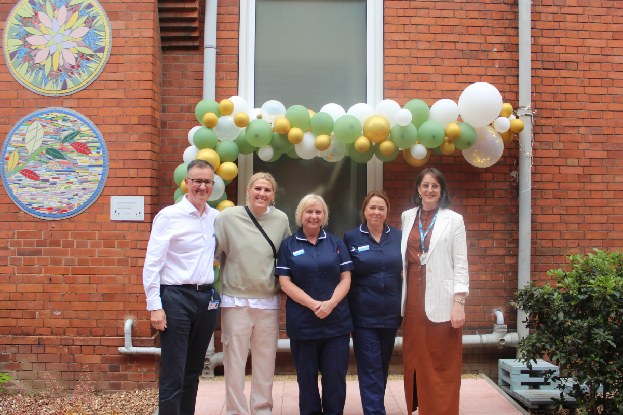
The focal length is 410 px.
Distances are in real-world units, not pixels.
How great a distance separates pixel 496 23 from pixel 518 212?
1.97 m

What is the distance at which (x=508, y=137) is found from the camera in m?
3.74

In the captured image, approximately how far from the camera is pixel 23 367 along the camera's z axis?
3.78 meters

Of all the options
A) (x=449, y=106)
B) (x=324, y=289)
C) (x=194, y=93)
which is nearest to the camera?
(x=324, y=289)

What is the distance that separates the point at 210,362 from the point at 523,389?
2.88m

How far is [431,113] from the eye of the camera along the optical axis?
3580 mm

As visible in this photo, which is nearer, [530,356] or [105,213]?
[530,356]

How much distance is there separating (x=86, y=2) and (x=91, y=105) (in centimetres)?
96

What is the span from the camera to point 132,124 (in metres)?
3.84

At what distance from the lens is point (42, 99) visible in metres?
3.82

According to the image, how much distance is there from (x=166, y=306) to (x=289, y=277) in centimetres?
81

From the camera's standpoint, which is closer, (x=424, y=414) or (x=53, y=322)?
(x=424, y=414)

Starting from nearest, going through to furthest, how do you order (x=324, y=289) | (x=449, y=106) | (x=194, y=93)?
(x=324, y=289)
(x=449, y=106)
(x=194, y=93)

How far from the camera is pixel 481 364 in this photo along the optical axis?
4152 millimetres

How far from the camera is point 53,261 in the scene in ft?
12.5

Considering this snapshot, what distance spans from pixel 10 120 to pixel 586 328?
5.14 m

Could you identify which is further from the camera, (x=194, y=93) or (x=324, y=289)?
(x=194, y=93)

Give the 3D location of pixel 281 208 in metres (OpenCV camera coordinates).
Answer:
(-0.31, 0.01, 4.14)

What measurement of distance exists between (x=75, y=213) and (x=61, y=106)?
103 cm

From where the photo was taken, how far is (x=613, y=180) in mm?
4207

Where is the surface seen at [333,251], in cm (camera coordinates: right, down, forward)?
(15, 31, 279)

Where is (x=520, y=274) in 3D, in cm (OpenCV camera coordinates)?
(208, 67, 404)

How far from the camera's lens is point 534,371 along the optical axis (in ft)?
11.7
